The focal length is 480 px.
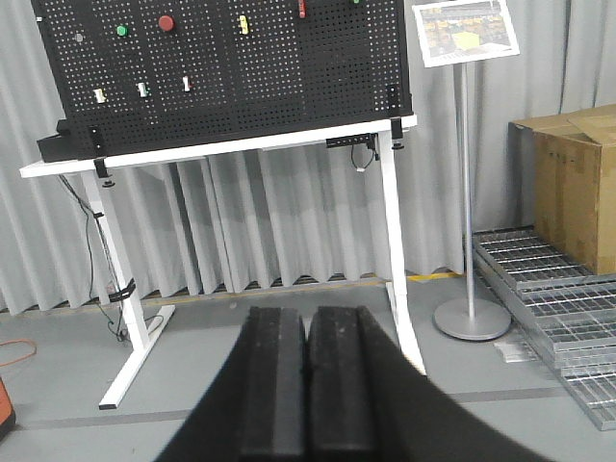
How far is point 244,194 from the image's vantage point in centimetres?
214.2

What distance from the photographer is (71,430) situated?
154.8 centimetres

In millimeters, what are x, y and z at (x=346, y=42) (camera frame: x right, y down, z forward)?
(108, -472, 1302)

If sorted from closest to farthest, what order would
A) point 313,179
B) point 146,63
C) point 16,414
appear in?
point 146,63
point 16,414
point 313,179

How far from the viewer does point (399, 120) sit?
4.342 ft

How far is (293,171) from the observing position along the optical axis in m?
2.114

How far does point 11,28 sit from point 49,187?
2.271 feet

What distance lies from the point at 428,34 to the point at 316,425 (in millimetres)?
1569

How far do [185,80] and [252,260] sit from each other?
1.107 metres

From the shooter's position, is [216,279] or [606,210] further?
[216,279]

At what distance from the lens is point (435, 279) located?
219.3 centimetres

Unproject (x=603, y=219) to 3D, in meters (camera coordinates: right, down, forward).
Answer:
(0.937, 0.013, 1.523)

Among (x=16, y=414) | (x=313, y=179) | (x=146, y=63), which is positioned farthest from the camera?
(x=313, y=179)

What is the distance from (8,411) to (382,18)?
170.7cm

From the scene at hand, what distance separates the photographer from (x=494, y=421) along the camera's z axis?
1317mm

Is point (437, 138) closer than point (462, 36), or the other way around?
point (462, 36)

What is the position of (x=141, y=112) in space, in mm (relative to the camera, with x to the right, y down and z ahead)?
(-477, -298, 1373)

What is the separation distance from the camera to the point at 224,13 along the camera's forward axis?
1285mm

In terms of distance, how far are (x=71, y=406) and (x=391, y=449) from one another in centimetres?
190.3

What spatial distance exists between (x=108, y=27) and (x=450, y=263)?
5.453 feet

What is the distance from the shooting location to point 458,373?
1533 millimetres

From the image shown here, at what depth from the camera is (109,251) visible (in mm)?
1768
